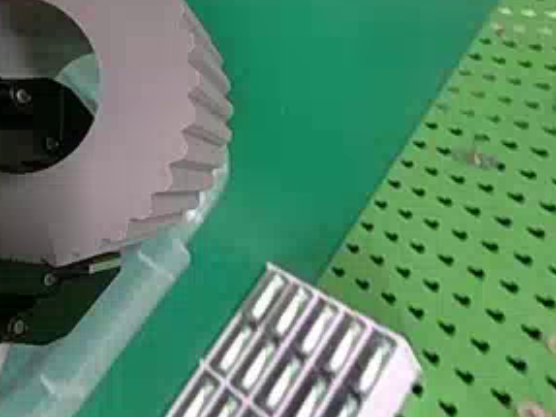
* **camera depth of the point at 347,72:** 60.0 cm
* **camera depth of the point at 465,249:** 66.4 cm
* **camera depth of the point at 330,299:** 54.7 cm
